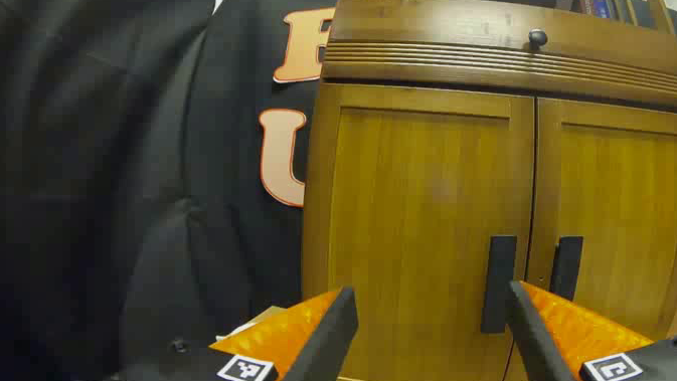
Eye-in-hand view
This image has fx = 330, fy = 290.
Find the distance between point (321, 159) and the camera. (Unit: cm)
Approximately 40.5 centimetres
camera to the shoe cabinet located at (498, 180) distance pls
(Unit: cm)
Approximately 35.0 centimetres
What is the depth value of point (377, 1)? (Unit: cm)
Approximately 38.6 centimetres
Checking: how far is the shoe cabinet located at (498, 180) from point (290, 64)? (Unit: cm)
Approximately 84.0 centimetres
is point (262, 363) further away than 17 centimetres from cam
No
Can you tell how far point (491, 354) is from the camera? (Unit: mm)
Approximately 364 millimetres
